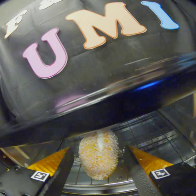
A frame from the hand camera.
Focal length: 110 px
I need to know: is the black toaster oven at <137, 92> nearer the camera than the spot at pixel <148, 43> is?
yes
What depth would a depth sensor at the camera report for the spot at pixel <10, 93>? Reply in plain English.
I'd say 60 centimeters.
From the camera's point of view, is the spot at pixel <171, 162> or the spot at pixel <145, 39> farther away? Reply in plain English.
The more distant is the spot at pixel <145, 39>.
